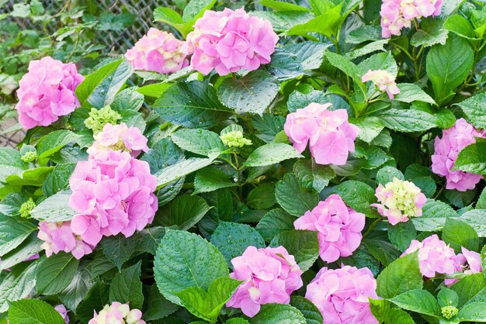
[INFO] larger item between the green leaf at pixel (191, 105) and the hydrangea flower cluster at pixel (230, 42): hydrangea flower cluster
[INFO] the green leaf at pixel (191, 105) measured width (m): 0.08
[INFO] width of the unopened hydrangea bud at pixel (399, 201) in scene (m): 0.08
[INFO] the pale green floret at pixel (102, 118) max extent (m): 0.06
